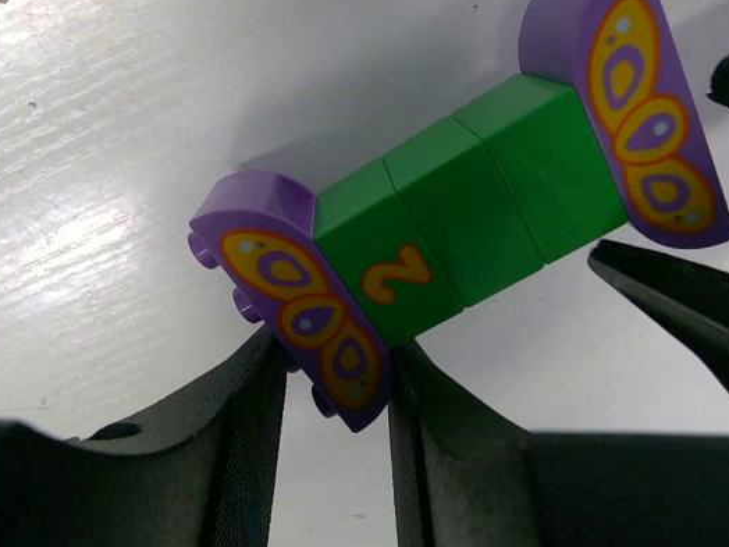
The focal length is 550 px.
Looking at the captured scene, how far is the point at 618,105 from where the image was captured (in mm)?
100

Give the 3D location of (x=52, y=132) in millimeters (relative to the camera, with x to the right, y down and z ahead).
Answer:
(-75, -34, 128)

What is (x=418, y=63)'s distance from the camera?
5.55 inches

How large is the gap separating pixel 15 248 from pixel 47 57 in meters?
0.05

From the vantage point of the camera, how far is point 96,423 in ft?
0.56

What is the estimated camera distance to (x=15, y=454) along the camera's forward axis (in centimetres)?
3.4

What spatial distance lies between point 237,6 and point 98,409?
0.408ft

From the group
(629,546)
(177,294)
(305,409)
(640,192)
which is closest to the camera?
(629,546)

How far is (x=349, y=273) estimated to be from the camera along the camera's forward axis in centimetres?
11.2

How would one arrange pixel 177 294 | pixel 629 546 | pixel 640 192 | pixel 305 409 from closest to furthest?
pixel 629 546 < pixel 305 409 < pixel 640 192 < pixel 177 294

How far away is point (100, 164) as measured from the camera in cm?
13.4

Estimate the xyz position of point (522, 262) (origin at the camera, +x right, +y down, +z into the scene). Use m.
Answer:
(0.033, -0.002, 0.113)

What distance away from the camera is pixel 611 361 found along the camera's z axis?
8.33 inches

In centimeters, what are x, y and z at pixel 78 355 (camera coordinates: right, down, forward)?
(-8.3, 2.4, 15.7)

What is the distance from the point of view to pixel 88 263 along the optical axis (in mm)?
145

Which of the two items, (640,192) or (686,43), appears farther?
(686,43)

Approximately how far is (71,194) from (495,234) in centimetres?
10.5

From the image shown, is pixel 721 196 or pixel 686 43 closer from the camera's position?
pixel 721 196

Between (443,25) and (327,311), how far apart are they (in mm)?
80

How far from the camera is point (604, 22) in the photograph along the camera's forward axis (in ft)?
0.31

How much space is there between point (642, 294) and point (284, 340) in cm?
7.4

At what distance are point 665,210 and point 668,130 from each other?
0.02 meters

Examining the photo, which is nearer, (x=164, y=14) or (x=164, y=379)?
(x=164, y=14)
